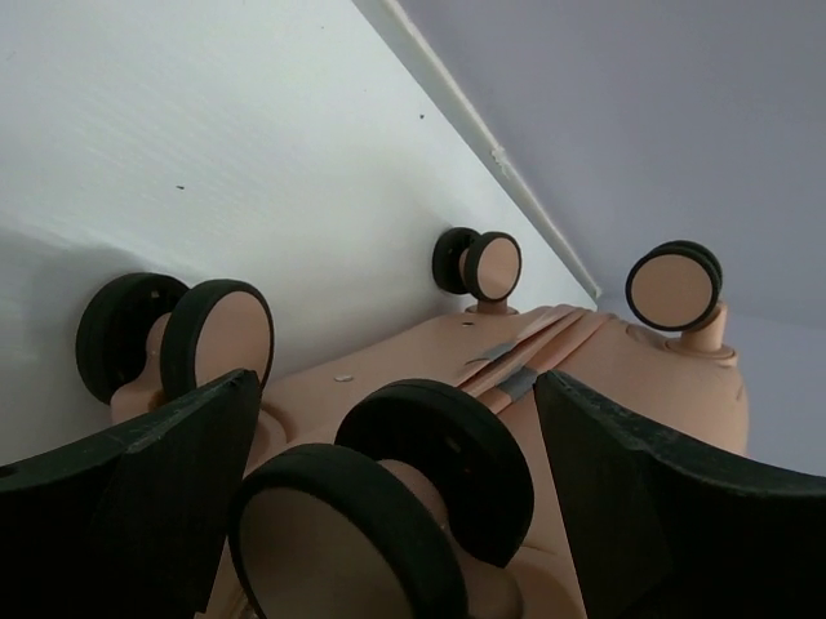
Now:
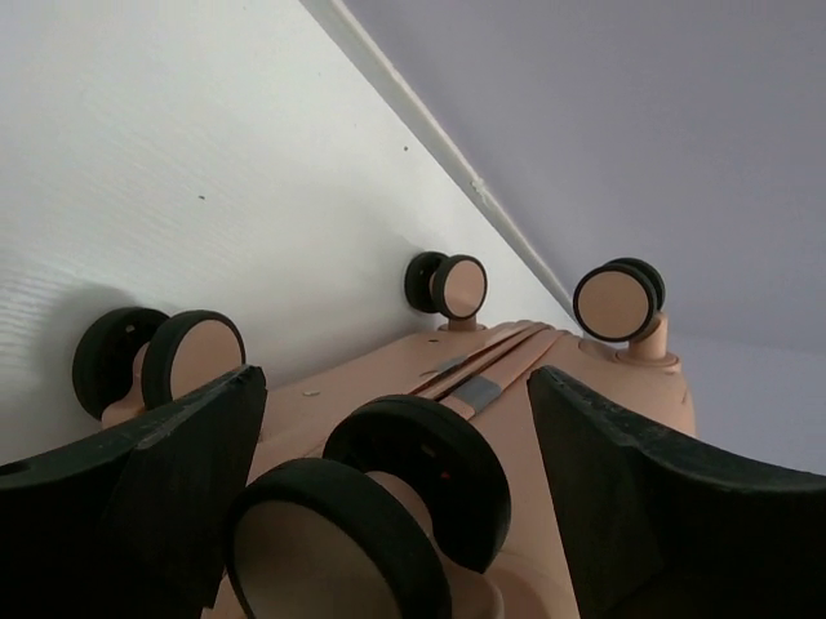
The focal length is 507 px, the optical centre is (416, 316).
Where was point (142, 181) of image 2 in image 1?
[105, 165]
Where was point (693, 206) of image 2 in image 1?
[740, 179]
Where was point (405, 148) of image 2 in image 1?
[421, 117]
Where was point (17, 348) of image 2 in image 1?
out of view
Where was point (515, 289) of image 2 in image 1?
[534, 266]
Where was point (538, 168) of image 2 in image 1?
[568, 135]
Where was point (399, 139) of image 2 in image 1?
[414, 106]
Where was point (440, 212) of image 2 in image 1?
[458, 186]
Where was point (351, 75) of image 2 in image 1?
[360, 27]
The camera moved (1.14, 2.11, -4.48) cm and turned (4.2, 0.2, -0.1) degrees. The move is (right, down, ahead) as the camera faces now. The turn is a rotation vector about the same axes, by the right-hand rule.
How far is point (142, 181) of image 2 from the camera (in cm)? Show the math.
Same point in image 1: (105, 165)
Lens distortion: small
With the camera's turn undone = (105, 165) rotated by (-4.2, -0.2, 0.1) degrees = (109, 204)
Shift in x = 109 − 142 = -33 px
Pixels from centre = 109 − 416 = -307 px
Depth = (focal length × move right − pixels from centre × move ahead) ÷ shift = (507 × 1.14 − (-307) × (-4.48)) ÷ (-33) = (577.98 − 1375.36) ÷ (-33) = -797.38 ÷ (-33) = 24.2 cm
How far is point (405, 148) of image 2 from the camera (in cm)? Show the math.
Same point in image 1: (421, 117)
Lens distortion: small
With the camera's turn undone = (421, 117) rotated by (-4.2, -0.2, 0.1) degrees = (419, 159)
Shift in x = 419 − 405 = 14 px
Pixels from centre = 419 − 416 = 3 px
Depth = (focal length × move right − pixels from centre × move ahead) ÷ shift = (507 × 1.14 − 3 × (-4.48)) ÷ 14 = (577.98 − (-13.44)) ÷ 14 = 591.42 ÷ 14 = 42.2 cm
